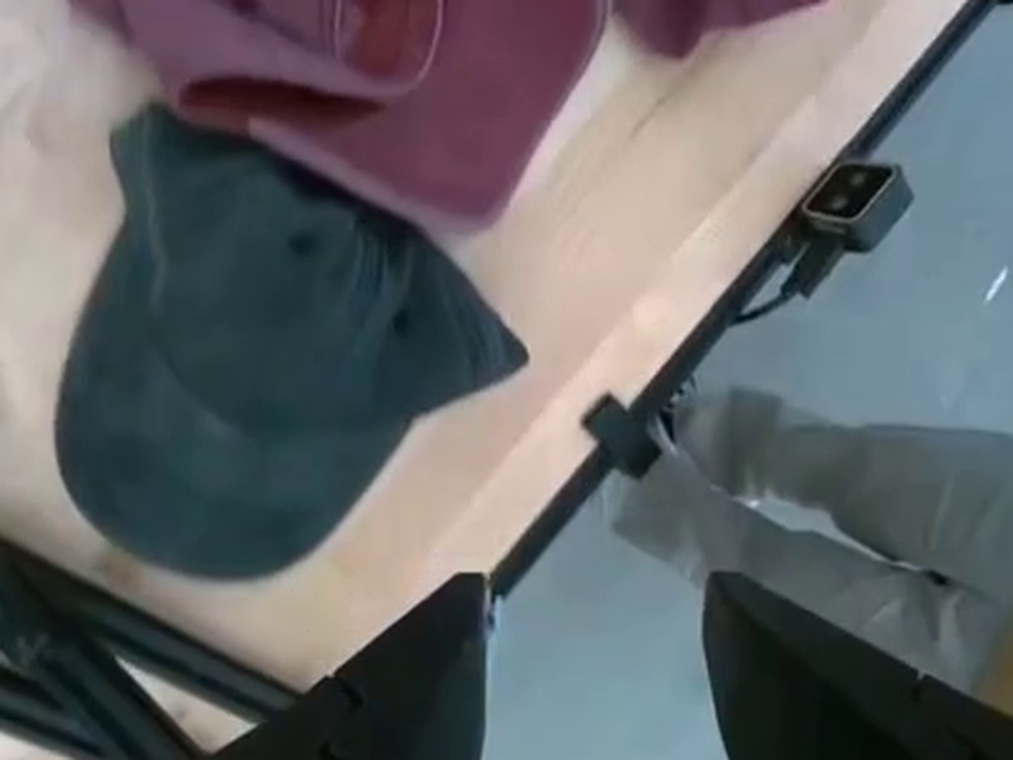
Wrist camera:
**Question:** After spinning the image a full circle, would the brim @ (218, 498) lie left or right of centre?
**Answer:** left

**Question:** If this photo were turned upside down, which would then appear lower in it: the hat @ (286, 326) or the brim?
**Answer:** the hat

